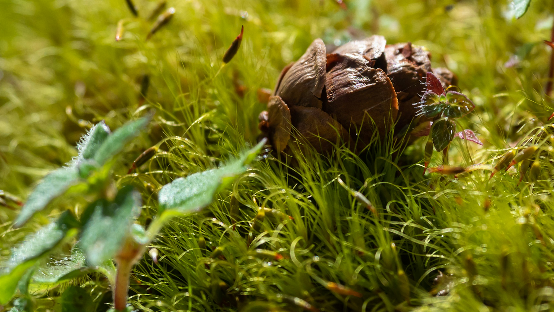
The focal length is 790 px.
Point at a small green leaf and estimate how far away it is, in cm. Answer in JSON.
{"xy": [201, 187], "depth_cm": 8.1}
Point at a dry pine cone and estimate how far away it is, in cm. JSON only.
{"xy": [348, 95], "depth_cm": 9.3}
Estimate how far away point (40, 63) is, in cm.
12.8
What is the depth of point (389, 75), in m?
0.10
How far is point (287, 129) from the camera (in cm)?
9.4
